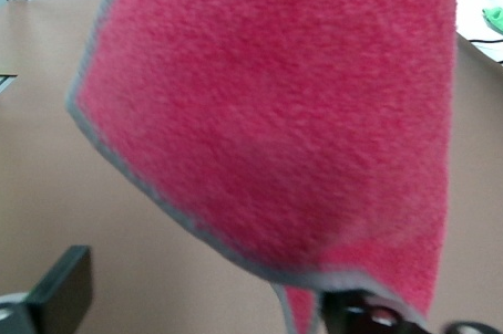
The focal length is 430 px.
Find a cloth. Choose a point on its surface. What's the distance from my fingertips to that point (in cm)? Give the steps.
Where the fingertips would meet: at (209, 260), depth: about 16.4 cm
Cloth: at (290, 58), depth: about 10.2 cm
Ahead = object depth - fingertip depth = 10.2 - 16.4 = -6.2 cm
Right of the fingertips: about 2.3 cm
Down from the fingertips: about -7.1 cm
Straight-line distance = sqrt(ahead^2 + right^2 + down^2) = sqrt((-6.2)^2 + 2.3^2 + (-7.1)^2) = 9.7 cm
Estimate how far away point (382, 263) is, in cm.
12.1
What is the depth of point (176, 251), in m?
0.43
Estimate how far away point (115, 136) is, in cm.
11.4
